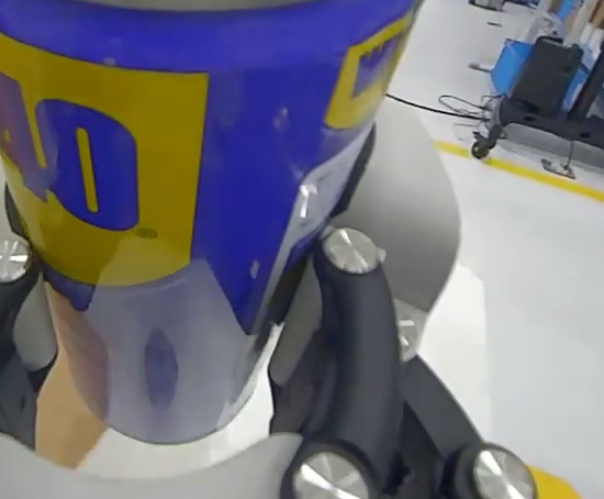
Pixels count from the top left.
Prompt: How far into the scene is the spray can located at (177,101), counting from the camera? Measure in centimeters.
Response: I'd say 5.5 centimeters.

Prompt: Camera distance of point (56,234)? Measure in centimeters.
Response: 7.8 centimeters, roughly.

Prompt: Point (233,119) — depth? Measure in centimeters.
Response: Roughly 5.9 centimeters from the viewpoint.

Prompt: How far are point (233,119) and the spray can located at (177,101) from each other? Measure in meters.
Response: Estimated: 0.007 meters.

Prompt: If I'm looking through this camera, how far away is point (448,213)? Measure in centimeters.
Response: About 10.3 centimeters from the camera.

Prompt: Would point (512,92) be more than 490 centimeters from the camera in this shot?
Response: no

